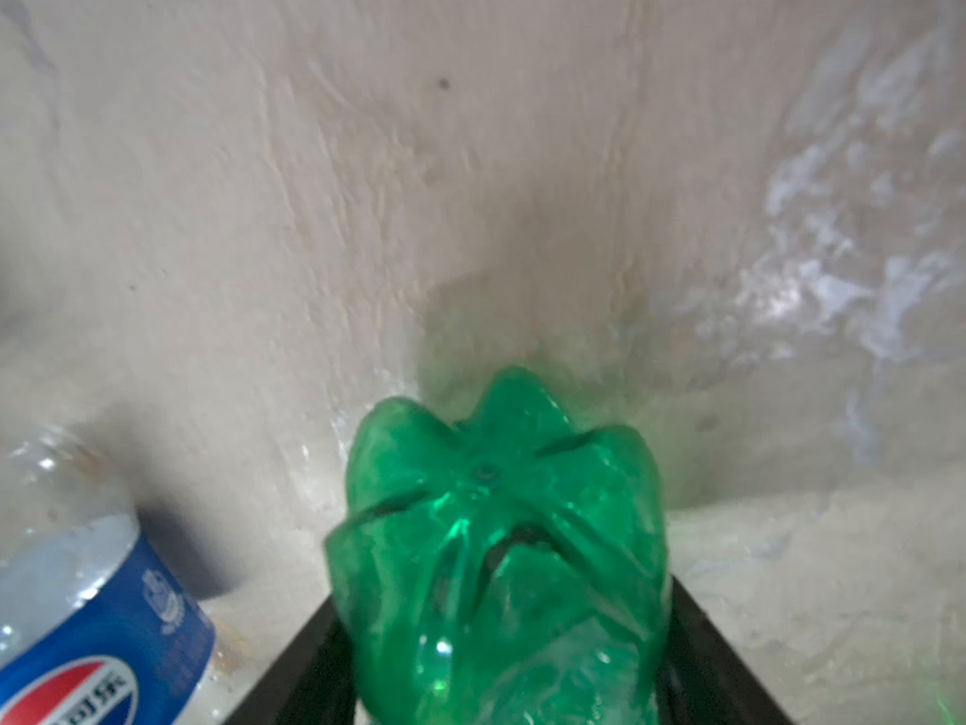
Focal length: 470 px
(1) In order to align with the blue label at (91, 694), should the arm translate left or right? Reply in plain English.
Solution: The side of the gripper that the blue label at (91, 694) is on is the left.
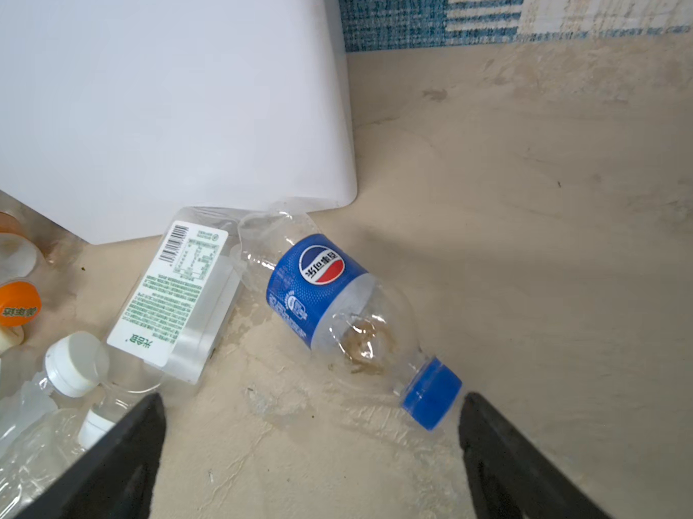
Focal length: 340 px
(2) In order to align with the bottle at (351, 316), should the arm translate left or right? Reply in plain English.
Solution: The side of the gripper that the bottle at (351, 316) is on is the right.
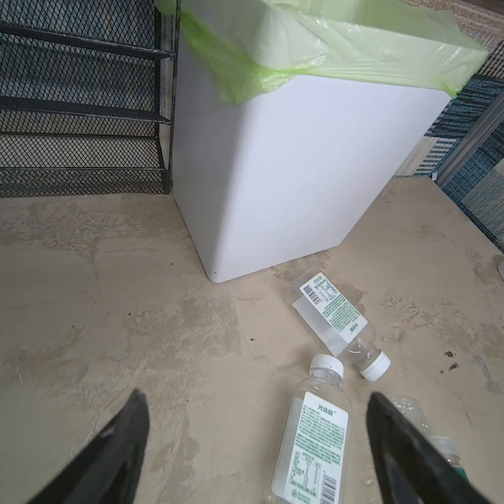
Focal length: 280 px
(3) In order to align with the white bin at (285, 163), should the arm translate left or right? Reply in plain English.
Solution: The side of the gripper that the white bin at (285, 163) is on is the right.
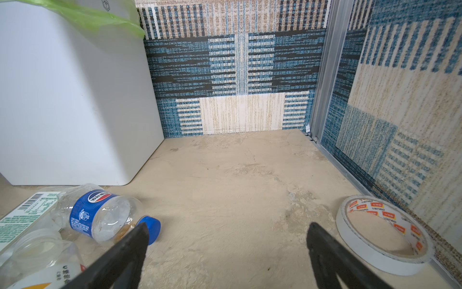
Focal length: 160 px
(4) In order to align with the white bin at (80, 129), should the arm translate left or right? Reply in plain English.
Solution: The side of the gripper that the white bin at (80, 129) is on is the left.
